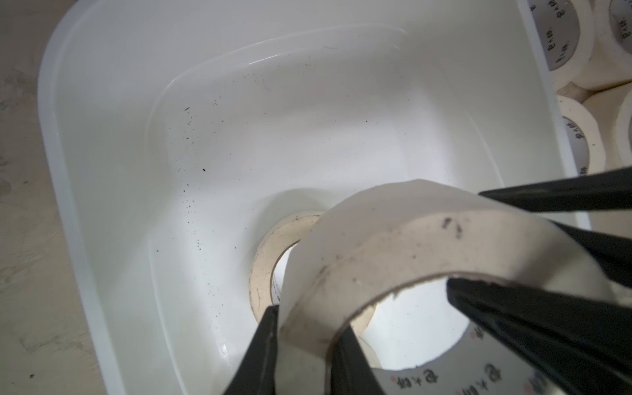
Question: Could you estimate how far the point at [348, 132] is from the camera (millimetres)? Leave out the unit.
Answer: 228

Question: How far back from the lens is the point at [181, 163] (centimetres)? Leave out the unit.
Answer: 21.2

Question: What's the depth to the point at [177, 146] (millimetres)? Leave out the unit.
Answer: 211

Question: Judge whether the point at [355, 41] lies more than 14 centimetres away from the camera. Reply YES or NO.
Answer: YES.

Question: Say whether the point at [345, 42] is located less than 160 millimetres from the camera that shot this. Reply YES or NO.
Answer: NO.

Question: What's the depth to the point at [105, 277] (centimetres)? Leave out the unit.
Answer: 13.5

